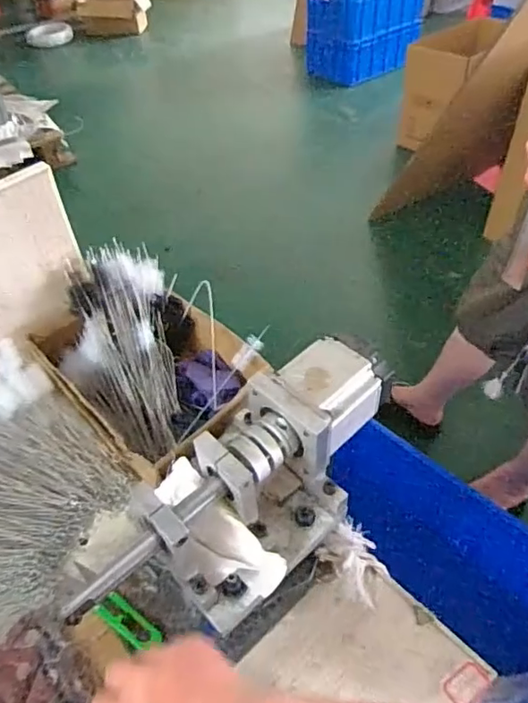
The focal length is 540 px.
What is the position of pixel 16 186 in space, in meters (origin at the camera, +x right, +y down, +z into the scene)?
(-0.290, -0.193, 0.611)

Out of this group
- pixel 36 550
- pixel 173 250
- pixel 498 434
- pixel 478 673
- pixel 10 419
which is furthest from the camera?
pixel 173 250

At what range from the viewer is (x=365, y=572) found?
557 mm

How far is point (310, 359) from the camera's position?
0.534m

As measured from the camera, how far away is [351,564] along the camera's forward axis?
1.813ft

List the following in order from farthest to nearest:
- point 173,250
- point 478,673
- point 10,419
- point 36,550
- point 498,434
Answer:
point 173,250, point 498,434, point 10,419, point 36,550, point 478,673

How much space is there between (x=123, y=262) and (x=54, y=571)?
14.61 inches

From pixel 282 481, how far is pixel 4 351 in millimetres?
372

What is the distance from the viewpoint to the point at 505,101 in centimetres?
178.9

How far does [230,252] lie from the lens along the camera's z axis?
101.75 inches

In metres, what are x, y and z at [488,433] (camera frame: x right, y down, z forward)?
(0.560, 0.203, 1.412)

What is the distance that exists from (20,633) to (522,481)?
1.134 meters

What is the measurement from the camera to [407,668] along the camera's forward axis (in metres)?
0.505

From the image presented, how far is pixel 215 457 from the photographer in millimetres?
460

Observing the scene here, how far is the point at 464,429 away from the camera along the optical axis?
4.739ft

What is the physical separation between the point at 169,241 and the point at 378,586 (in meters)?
1.919

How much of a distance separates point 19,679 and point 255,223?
2369 millimetres

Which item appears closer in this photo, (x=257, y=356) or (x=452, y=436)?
(x=257, y=356)

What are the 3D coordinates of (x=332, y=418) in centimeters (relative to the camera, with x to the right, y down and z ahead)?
(5.8, 5.7, 48.0)

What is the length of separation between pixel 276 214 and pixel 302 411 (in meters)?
2.302

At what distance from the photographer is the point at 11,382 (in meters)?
0.644

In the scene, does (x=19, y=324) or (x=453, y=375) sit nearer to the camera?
(x=19, y=324)

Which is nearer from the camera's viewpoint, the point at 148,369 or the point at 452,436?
the point at 148,369
